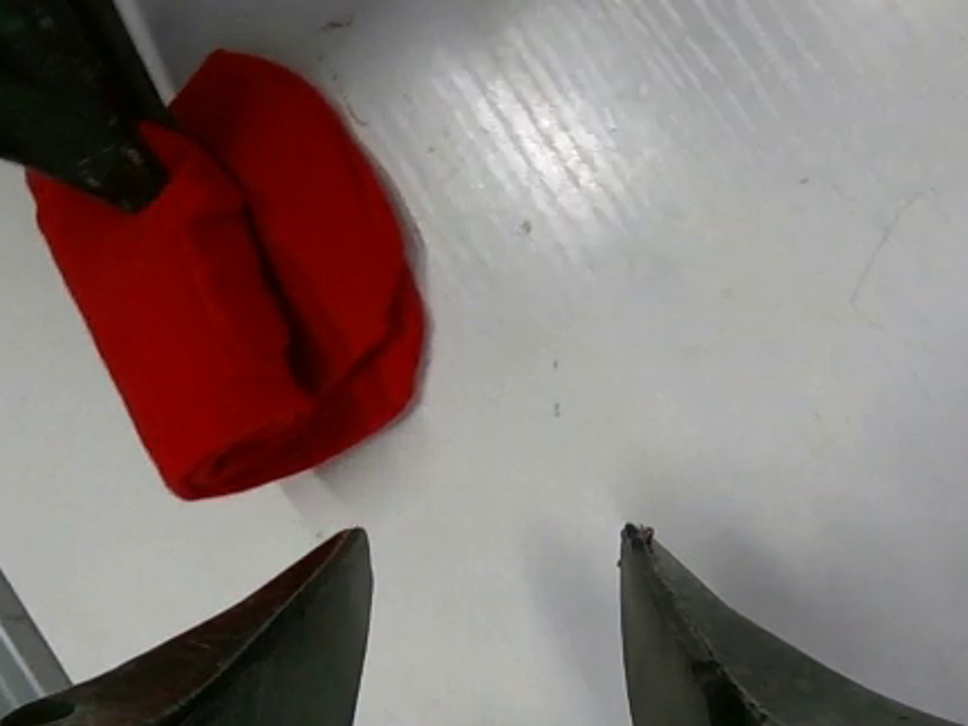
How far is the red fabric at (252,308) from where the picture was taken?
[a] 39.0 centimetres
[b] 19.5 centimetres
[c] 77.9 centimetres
[b]
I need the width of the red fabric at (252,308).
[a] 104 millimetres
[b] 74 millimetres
[b]
